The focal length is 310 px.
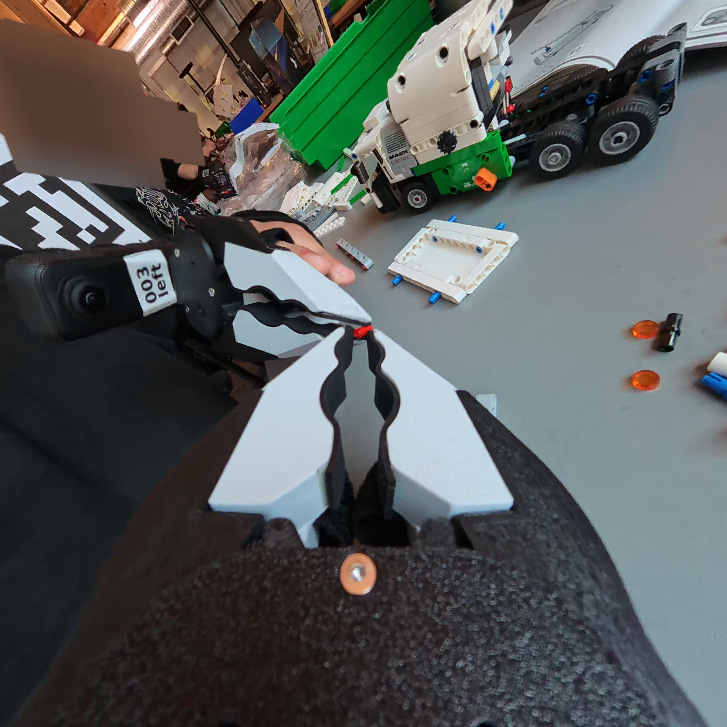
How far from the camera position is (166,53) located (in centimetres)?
446.6

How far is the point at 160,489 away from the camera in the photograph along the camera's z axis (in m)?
0.067

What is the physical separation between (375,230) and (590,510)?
0.298 m

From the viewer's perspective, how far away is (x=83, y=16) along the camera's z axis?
12.899ft

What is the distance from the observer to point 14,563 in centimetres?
17.6

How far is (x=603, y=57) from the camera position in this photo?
216 mm

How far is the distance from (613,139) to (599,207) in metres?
0.038

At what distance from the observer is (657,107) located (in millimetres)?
163

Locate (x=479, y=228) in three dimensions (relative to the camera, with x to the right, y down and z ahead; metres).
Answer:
(0.083, -0.096, 0.216)

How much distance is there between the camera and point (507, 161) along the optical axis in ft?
0.700

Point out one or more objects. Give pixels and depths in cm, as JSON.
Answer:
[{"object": "truck", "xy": [452, 130], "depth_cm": 20.8}, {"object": "orange studs", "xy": [645, 380], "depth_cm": 12.1}, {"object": "table", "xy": [590, 452], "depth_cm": 12.1}]

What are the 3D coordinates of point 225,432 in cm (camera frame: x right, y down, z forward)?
(-3.7, 1.8, 8.1)

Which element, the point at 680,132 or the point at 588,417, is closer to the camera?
the point at 588,417

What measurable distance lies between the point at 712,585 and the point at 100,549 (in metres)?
0.302

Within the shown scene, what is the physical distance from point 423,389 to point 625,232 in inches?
6.07

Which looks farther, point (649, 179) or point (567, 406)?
point (649, 179)

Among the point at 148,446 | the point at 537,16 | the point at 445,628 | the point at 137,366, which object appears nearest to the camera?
the point at 445,628

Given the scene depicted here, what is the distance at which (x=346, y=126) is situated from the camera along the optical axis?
1.701ft
